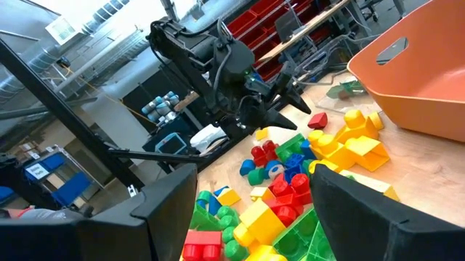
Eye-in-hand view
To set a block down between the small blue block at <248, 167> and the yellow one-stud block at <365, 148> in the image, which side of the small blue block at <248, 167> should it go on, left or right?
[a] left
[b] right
[b] right
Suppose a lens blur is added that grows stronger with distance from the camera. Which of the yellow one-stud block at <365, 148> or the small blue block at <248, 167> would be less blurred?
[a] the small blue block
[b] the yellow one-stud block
[b] the yellow one-stud block
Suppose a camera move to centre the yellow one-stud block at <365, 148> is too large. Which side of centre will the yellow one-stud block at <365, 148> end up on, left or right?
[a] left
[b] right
[a] left
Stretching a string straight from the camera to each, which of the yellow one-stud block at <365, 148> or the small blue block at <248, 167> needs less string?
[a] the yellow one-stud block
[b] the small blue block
[a] the yellow one-stud block
